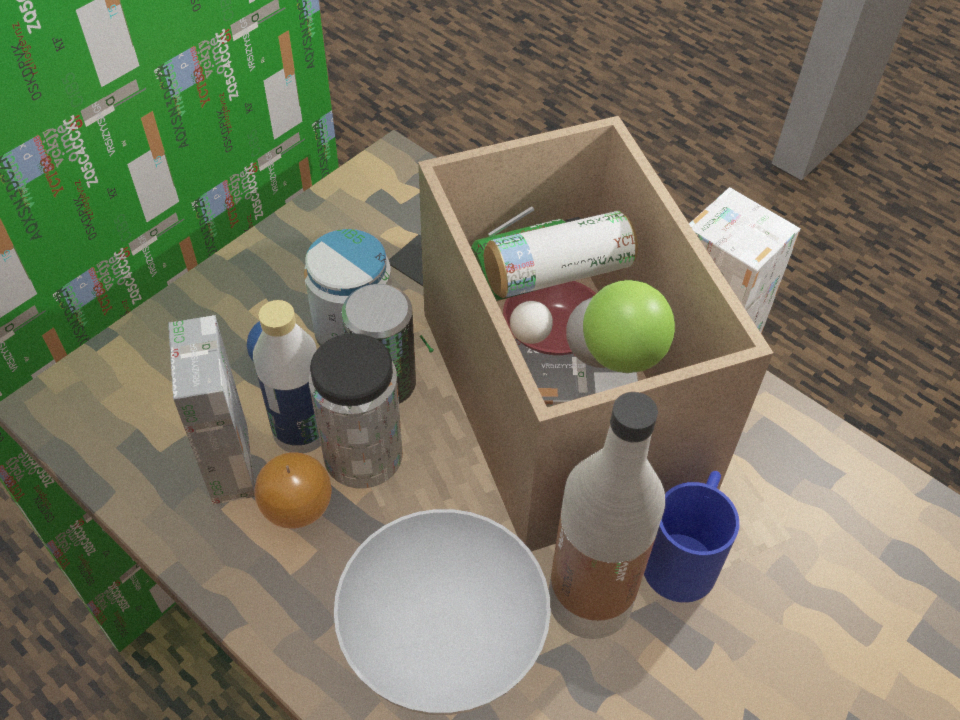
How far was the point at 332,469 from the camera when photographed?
3.267 ft

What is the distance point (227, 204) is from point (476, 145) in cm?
128.2

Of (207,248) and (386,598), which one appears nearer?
(386,598)

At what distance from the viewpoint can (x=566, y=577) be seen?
2.820ft

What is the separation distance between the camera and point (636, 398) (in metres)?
0.712

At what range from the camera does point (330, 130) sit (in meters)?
1.439

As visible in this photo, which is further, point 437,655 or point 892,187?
point 892,187

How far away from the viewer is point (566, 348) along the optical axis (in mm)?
1017

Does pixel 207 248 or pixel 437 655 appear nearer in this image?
pixel 437 655

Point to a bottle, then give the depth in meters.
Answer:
[286, 377], 0.932 meters

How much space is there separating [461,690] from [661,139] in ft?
6.377

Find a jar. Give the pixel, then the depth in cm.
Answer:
(357,409), 90.3 cm

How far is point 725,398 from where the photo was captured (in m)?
0.872

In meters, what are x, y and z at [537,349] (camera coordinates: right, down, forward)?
(0.054, -0.010, 0.986)

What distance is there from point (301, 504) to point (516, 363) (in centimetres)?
25.2

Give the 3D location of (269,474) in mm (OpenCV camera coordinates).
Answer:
(-189, 103, 949)

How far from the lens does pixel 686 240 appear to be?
914 mm

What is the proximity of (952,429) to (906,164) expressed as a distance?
30.20 inches

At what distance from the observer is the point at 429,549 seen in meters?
0.946
